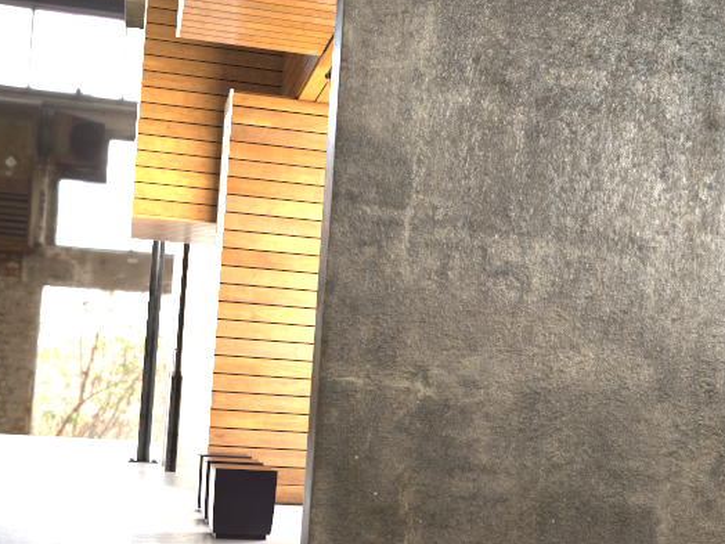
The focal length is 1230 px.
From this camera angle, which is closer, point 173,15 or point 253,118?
point 253,118

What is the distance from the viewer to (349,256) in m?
3.14

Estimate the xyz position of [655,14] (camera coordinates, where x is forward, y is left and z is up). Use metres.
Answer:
(3.36, -0.80, 0.71)

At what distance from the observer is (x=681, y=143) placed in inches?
132

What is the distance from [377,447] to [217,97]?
777 centimetres

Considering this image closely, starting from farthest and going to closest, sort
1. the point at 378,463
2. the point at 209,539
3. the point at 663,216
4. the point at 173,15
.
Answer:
1. the point at 173,15
2. the point at 209,539
3. the point at 663,216
4. the point at 378,463

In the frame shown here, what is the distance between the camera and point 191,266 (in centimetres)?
1324

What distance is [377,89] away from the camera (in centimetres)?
320

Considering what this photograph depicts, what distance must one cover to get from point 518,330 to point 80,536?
4045 millimetres

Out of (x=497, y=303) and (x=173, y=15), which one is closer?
(x=497, y=303)

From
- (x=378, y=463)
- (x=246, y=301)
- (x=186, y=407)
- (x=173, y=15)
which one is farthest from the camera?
(x=186, y=407)

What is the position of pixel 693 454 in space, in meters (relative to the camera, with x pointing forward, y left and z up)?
(3.27, -0.90, -0.50)

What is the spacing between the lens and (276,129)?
30.8 ft

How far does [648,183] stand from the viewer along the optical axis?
331 centimetres

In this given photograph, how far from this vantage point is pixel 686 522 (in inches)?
128

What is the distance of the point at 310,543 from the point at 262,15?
4.96 metres

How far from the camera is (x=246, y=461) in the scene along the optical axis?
25.4 feet

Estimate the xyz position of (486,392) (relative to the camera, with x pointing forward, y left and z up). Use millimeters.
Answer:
(3175, -323, -314)

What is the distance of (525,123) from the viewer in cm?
326

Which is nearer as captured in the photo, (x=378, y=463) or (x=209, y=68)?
(x=378, y=463)

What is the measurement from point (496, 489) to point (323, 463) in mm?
461

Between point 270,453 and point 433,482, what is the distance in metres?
6.15

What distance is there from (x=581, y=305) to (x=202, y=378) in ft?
34.0
